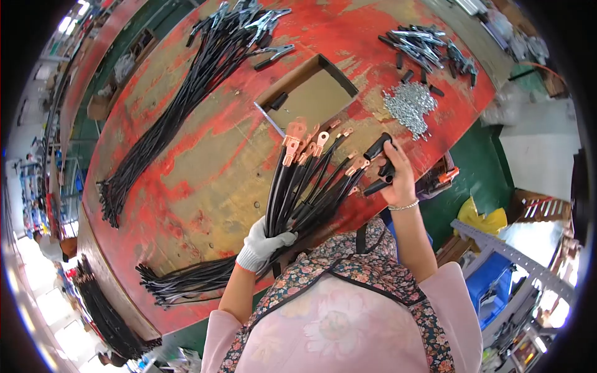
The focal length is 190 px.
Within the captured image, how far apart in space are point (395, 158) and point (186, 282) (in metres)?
0.835

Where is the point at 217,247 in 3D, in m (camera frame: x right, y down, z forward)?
(-0.272, 0.177, 0.615)

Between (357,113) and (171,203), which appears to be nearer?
(357,113)

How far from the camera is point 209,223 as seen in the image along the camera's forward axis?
0.605m

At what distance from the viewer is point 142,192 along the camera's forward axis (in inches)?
24.94

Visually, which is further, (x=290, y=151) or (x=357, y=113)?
(x=357, y=113)

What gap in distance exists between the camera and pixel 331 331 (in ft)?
0.572

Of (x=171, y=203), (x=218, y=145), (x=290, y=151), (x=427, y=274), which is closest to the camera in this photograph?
(x=290, y=151)

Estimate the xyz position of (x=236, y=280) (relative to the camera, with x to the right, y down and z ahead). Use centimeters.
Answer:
(-12.6, 18.0, 37.0)

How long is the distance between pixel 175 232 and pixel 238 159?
0.397 m

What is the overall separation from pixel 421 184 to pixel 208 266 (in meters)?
0.984

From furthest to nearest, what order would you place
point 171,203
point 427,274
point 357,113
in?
point 171,203 > point 357,113 > point 427,274

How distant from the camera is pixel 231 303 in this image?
0.355 metres

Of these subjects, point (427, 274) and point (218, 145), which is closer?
point (427, 274)

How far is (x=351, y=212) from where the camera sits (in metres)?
0.548

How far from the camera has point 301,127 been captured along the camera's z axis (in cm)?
23.7

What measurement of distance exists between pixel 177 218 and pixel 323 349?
0.673m

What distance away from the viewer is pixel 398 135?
1.620 ft

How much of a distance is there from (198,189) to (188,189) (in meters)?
0.046

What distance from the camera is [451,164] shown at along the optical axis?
0.750 meters

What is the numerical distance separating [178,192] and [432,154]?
2.911ft

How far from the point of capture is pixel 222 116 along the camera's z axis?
541mm

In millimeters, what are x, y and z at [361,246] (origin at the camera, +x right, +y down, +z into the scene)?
(154, 112, 412)
